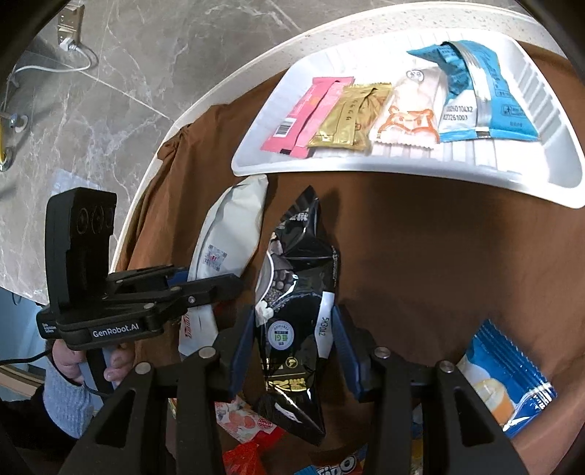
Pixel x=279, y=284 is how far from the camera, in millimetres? about 122 mm
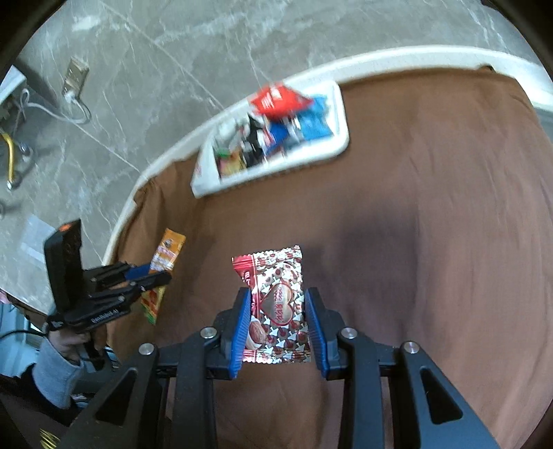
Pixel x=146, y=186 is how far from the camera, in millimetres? about 632 mm
